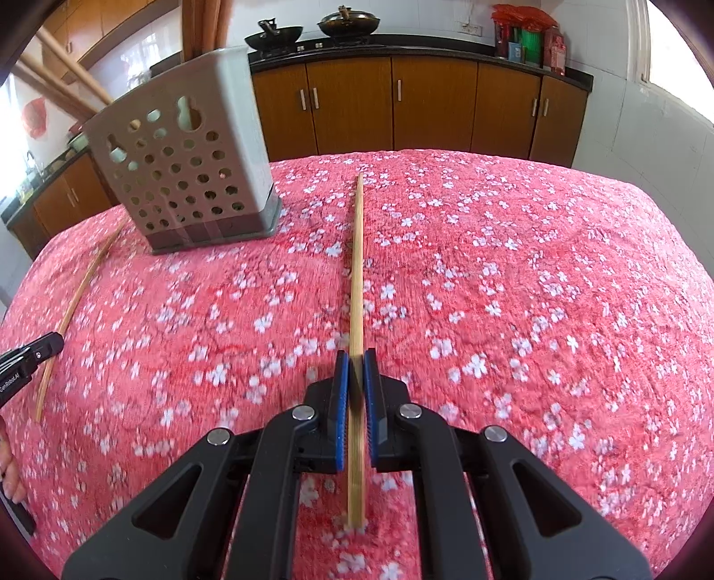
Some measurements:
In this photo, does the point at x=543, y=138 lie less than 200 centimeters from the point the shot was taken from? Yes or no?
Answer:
yes
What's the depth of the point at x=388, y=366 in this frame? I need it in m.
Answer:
about 0.129 meters
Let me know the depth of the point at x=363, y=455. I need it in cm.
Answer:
about 10.0 centimeters
